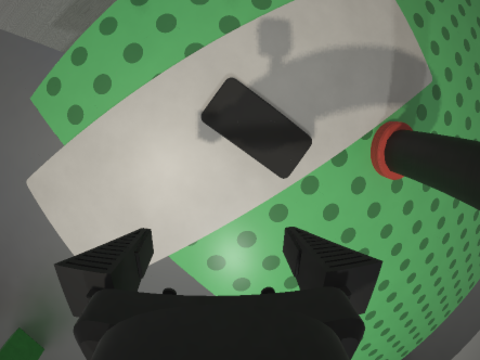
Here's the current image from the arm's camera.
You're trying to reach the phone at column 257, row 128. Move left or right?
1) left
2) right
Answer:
2
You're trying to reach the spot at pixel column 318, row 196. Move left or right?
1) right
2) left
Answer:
1
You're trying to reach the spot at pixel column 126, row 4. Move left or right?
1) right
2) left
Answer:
2
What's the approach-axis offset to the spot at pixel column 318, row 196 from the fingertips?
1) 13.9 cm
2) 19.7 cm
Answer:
2
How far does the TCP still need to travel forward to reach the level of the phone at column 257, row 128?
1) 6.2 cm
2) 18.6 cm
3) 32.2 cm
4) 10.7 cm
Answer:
2
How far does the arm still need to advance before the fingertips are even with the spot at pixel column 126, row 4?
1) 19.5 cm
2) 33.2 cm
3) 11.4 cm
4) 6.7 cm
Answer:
1
